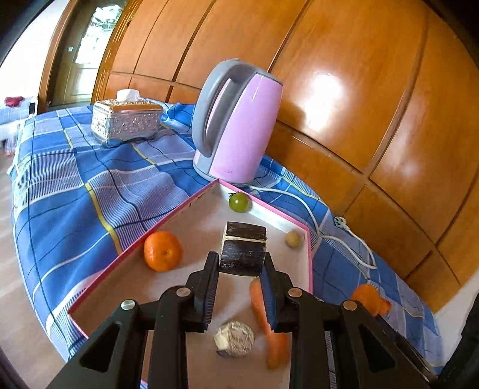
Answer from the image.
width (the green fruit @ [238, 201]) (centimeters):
3
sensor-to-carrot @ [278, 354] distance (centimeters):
13
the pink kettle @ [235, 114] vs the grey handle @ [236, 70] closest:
grey handle
